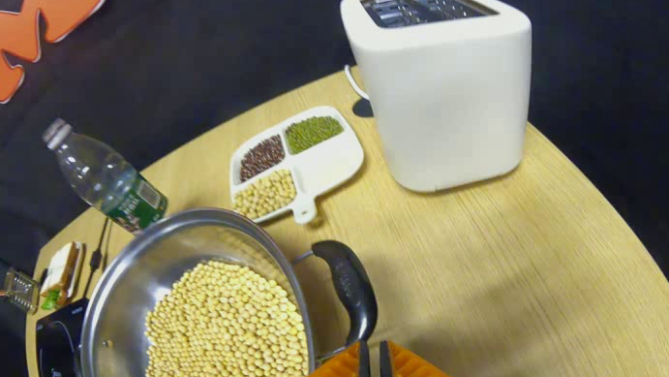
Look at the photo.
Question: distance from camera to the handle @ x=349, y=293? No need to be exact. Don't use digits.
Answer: Sixteen centimetres.

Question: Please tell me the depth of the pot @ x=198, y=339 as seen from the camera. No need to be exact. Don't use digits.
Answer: Twenty-three centimetres.

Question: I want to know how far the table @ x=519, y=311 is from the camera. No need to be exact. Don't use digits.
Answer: Seventeen centimetres.

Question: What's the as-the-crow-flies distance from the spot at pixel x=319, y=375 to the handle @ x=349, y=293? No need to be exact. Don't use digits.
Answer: Six centimetres.

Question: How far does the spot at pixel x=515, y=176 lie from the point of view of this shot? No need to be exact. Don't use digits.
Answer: Twenty-four centimetres.

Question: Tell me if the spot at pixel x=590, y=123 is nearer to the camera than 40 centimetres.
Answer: No.

